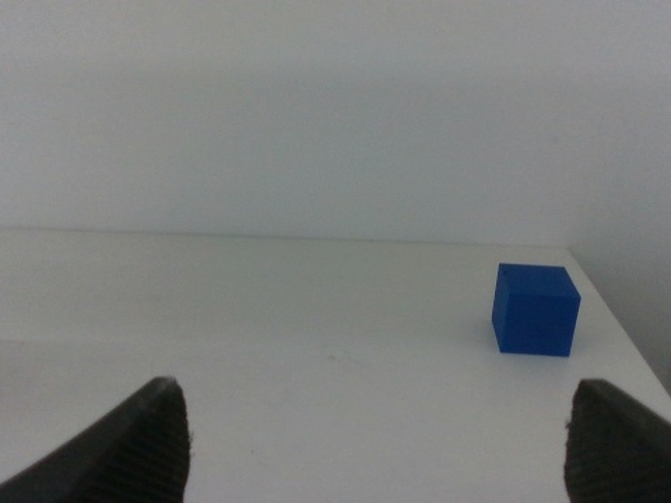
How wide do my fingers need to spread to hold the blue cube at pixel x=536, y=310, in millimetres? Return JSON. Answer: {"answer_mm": 61}
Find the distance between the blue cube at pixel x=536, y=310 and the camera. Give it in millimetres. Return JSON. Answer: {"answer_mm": 467}
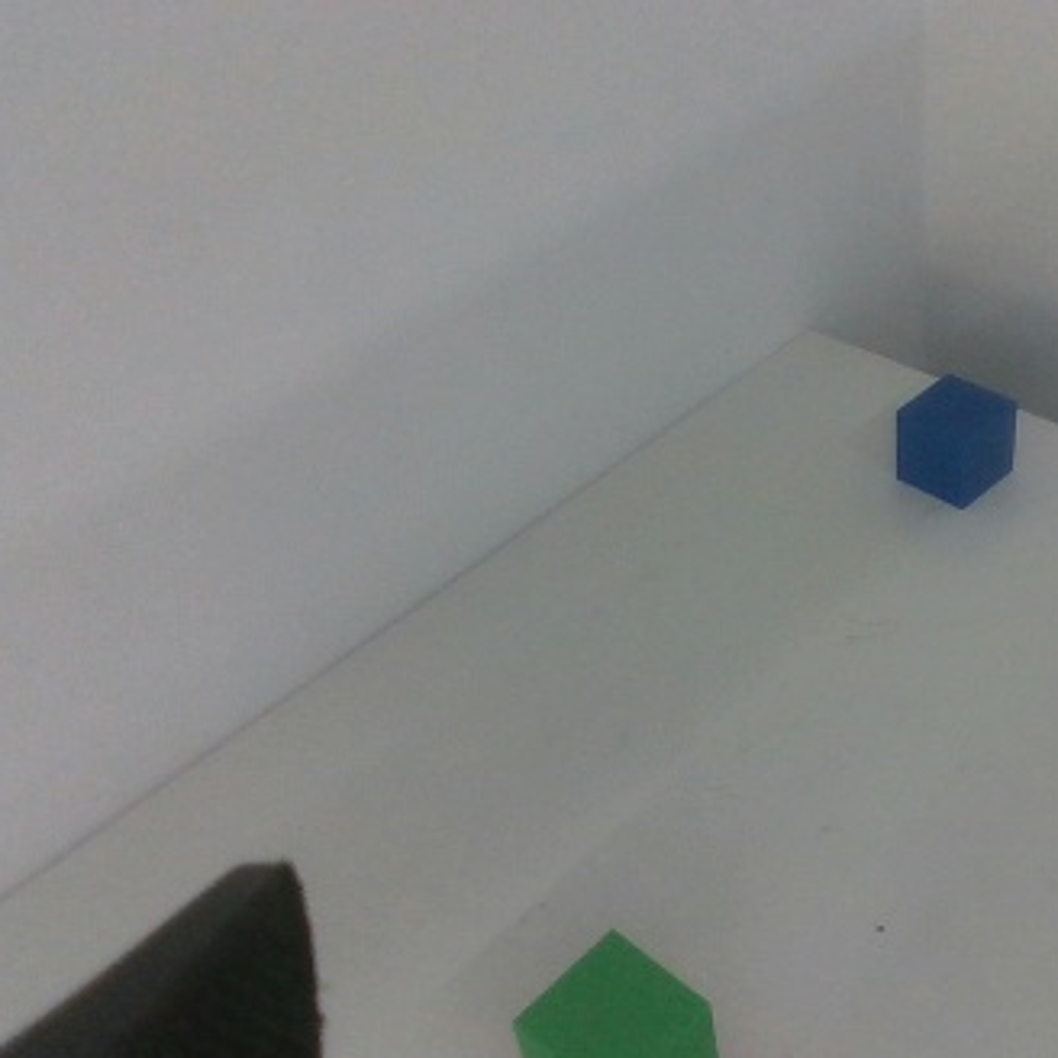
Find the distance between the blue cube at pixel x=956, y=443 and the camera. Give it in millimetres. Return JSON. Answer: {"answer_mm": 839}
